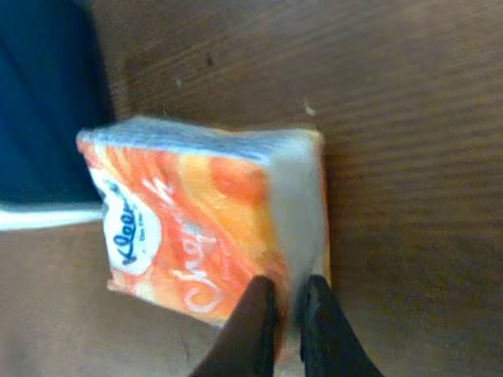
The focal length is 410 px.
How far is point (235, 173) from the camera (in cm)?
8.5
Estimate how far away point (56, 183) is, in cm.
13.1
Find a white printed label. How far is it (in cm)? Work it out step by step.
Pixel: (131, 224)
Opposite edges: (122, 185), (141, 272)
Size in pixels = sqrt((141 - 122)^2 + (272 - 185)^2) = 89 px
Actual size ≈ 2.5 cm
Depth = focal length * actual size / size in pixels = 410 * 2.5 / 89 = 11.5 cm
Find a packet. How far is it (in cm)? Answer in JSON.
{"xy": [214, 193], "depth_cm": 9.0}
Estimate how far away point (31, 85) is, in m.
0.133
